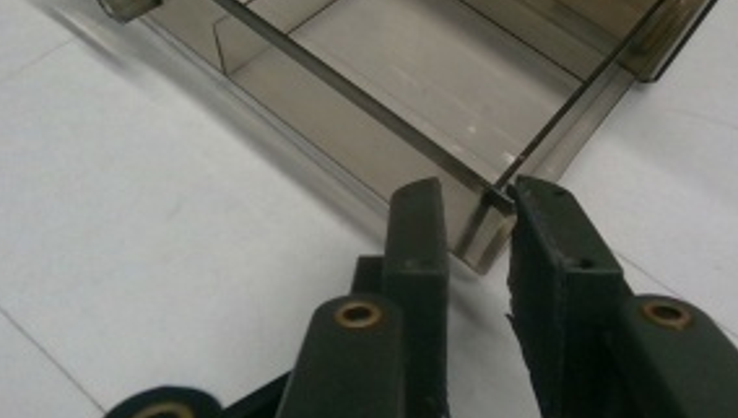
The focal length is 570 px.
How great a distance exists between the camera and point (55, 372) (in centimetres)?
11.2

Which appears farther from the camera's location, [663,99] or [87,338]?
[663,99]

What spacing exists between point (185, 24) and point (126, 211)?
42 millimetres

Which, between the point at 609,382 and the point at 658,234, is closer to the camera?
the point at 609,382

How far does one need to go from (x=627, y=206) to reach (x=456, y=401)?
0.220 ft

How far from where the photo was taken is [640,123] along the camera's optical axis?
0.152 meters

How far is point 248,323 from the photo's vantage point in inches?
4.67

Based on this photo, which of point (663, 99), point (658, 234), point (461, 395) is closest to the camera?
point (461, 395)

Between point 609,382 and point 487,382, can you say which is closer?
point 609,382

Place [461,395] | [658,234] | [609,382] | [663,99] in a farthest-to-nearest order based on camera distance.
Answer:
[663,99]
[658,234]
[461,395]
[609,382]

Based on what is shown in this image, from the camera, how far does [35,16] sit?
15.2cm

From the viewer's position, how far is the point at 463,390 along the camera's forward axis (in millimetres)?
115

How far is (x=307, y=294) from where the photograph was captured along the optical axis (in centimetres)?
12.2

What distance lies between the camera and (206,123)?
0.461 feet

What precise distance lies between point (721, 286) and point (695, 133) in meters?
0.047

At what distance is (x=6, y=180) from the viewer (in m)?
0.130

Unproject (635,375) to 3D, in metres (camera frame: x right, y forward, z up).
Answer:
(0.029, 0.059, -0.018)

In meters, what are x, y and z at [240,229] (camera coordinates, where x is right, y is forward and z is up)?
(-0.028, 0.128, -0.004)

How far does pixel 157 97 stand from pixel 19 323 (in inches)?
2.29

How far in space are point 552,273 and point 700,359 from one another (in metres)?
0.019

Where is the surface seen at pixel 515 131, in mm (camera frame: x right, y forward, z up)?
(39, 145, 20)

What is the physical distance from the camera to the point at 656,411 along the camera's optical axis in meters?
0.054
